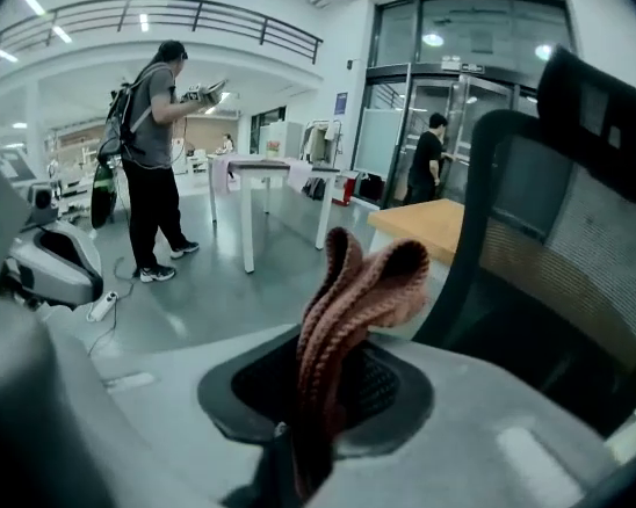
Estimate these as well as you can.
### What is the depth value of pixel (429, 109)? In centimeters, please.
about 190.8 cm

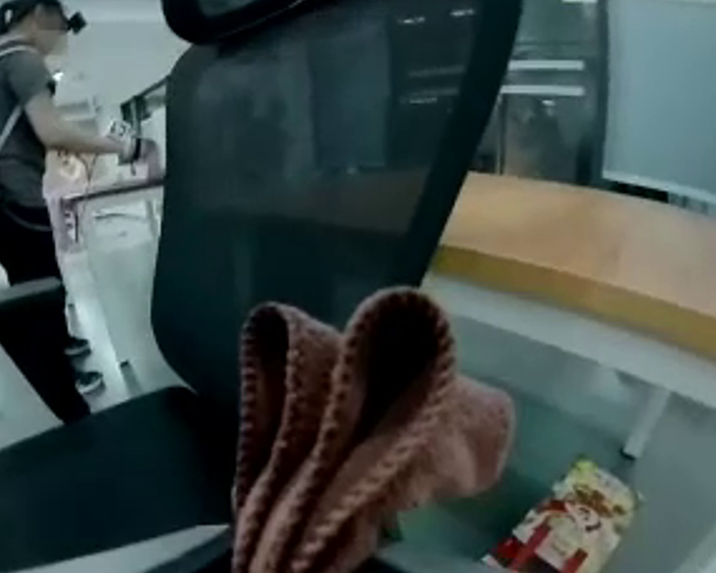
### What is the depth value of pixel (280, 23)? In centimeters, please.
about 36.0 cm

